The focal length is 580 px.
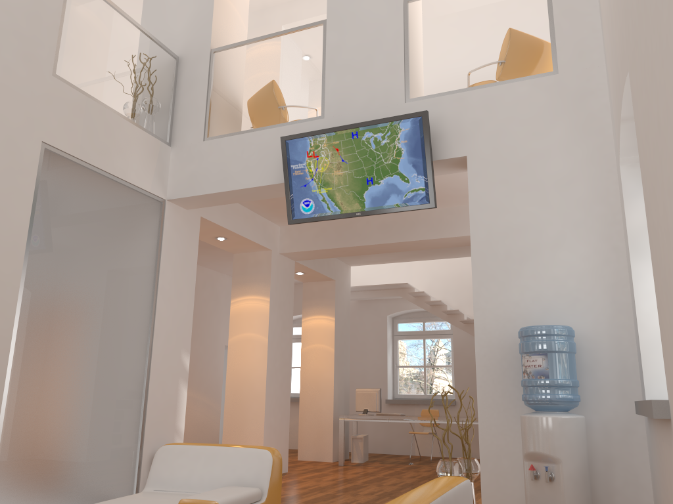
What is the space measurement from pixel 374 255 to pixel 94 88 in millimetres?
5680

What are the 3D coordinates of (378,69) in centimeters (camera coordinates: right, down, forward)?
(40, -171, 547)

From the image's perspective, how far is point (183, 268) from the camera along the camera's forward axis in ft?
20.7

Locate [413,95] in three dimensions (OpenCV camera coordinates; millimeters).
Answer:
(694, -1420, 5281)

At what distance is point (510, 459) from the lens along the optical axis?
4.24 metres

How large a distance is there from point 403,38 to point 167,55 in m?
2.66

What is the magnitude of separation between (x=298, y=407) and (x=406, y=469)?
3.81 meters

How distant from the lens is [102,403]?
514 centimetres

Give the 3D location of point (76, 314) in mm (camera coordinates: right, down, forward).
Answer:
(-2212, 529, 4960)

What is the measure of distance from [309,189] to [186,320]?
213 centimetres

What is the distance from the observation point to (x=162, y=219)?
6.07 meters

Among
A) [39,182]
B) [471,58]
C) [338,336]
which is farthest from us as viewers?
[338,336]

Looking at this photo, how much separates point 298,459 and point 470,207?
637cm

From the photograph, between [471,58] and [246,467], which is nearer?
[246,467]

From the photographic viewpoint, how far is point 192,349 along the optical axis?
34.6 ft

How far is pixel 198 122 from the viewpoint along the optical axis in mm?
6212

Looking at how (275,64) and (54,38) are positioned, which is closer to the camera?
(54,38)

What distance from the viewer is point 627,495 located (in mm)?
3899

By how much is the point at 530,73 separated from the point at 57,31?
4044 millimetres

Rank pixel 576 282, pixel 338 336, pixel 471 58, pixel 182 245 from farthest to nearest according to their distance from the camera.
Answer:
1. pixel 338 336
2. pixel 182 245
3. pixel 471 58
4. pixel 576 282

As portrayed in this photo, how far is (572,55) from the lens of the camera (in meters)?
4.76

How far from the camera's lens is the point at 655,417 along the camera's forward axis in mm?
2554

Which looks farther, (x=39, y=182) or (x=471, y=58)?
(x=471, y=58)
